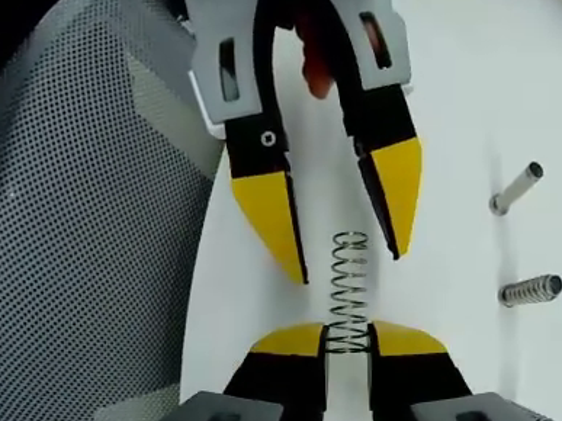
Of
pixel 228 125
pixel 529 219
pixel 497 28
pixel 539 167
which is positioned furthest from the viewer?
pixel 497 28

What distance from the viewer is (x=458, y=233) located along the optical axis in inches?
7.45

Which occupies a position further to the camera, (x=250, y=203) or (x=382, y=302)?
(x=382, y=302)

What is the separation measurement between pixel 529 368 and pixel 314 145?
0.778 feet

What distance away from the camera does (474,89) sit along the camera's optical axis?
228 millimetres

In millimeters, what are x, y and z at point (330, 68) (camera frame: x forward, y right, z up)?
(120, 19, 60)

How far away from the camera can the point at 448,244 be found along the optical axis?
7.41 inches

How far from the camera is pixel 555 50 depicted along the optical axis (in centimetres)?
22.7

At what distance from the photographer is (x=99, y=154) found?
7.24 inches

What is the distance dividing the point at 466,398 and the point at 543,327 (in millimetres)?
178

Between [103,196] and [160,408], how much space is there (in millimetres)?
176

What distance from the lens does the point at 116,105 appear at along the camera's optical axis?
189 millimetres

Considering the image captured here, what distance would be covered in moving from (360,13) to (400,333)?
123mm

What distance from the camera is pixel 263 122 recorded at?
11.0 cm

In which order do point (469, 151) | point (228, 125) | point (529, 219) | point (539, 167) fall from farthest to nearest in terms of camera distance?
point (469, 151)
point (529, 219)
point (539, 167)
point (228, 125)

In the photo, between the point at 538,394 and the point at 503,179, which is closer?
the point at 538,394

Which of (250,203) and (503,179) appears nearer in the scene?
(250,203)

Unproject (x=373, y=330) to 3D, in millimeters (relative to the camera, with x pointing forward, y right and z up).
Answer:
(104, 33, -45)

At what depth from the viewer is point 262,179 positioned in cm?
11.4

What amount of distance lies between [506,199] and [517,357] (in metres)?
0.114

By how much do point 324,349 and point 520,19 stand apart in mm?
445

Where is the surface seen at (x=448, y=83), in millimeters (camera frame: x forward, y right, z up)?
(236, 150, 118)

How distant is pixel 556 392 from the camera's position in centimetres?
12.5
